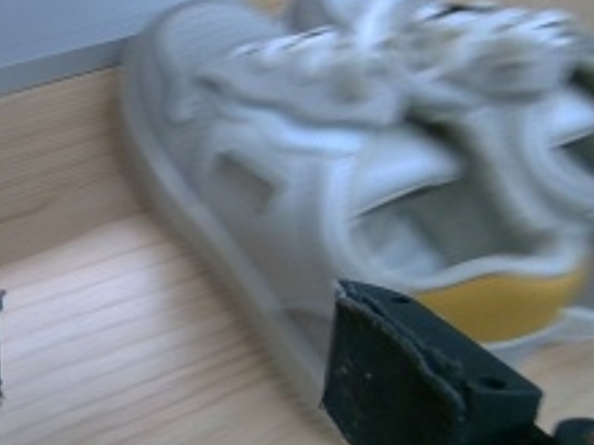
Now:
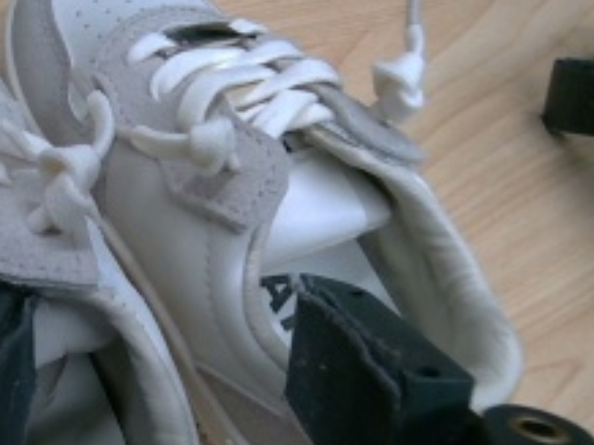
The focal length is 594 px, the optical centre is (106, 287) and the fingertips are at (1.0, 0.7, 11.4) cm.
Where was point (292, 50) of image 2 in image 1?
[524, 11]
